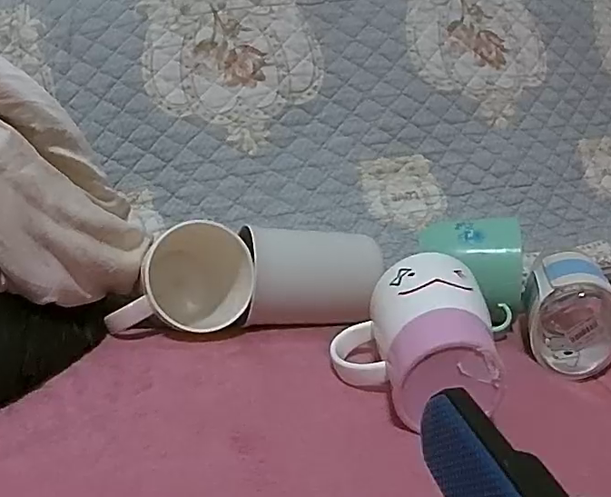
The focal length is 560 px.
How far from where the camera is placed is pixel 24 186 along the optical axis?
1.082ft

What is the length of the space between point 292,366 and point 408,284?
3.82 inches

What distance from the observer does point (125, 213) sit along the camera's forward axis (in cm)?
46.5

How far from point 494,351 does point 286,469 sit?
126 mm

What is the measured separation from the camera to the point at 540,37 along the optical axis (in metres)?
0.627

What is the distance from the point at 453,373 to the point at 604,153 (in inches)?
19.69

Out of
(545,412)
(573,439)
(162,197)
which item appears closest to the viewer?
(573,439)

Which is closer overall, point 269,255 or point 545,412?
point 545,412

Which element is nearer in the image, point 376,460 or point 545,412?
point 376,460

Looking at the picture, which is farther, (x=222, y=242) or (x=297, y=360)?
(x=222, y=242)

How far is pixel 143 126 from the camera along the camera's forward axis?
1.805ft

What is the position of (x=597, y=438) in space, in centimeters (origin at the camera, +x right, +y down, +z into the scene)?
(19.2, 11.8, 30.8)

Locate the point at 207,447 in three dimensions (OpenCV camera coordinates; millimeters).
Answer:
(-48, 104, 275)

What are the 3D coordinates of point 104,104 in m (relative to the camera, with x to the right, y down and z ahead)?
(-0.206, -0.151, 0.543)

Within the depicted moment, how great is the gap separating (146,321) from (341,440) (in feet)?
0.628

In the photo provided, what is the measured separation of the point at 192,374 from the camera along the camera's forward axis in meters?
0.355

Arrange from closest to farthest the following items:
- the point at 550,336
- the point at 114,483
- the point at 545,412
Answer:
the point at 114,483, the point at 545,412, the point at 550,336

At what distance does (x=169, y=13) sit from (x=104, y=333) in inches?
13.91

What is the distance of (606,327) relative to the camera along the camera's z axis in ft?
1.287

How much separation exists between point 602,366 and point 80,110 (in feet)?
1.805

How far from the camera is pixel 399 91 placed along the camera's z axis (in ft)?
1.952

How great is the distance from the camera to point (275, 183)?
571 mm

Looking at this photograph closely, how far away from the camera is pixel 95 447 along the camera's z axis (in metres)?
0.265
